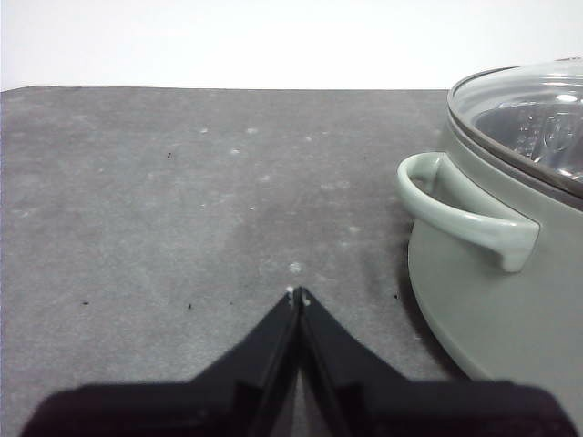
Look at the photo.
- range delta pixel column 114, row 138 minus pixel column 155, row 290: 23 centimeters
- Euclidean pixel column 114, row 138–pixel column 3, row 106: 24 centimeters
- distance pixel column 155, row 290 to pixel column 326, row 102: 47 centimeters
